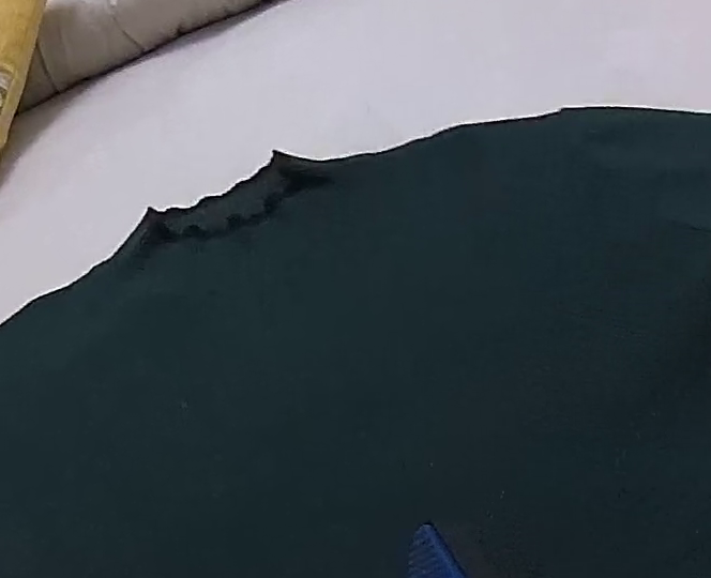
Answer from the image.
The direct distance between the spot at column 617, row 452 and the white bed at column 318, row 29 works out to fifty-six centimetres.
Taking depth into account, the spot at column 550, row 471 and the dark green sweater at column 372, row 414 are eight centimetres apart.
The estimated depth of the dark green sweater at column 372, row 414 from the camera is twenty-eight centimetres.
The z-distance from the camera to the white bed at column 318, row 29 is sixty-seven centimetres.
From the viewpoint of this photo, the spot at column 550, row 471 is twenty-four centimetres away.
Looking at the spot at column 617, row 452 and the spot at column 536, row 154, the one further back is the spot at column 536, row 154.
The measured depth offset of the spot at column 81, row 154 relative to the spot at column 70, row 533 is thirty-six centimetres.
